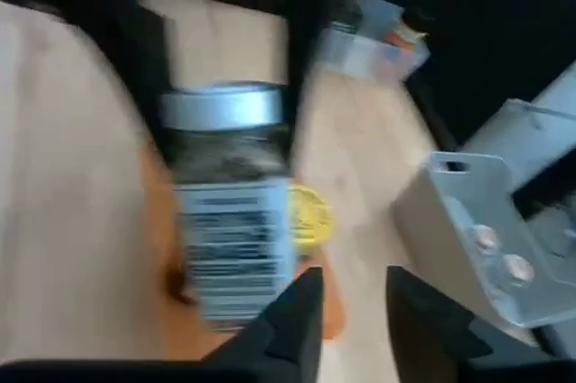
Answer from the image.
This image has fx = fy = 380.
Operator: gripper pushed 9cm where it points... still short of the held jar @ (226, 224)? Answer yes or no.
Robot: No.
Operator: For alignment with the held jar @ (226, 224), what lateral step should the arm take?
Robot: 4.6cm to the left or so.
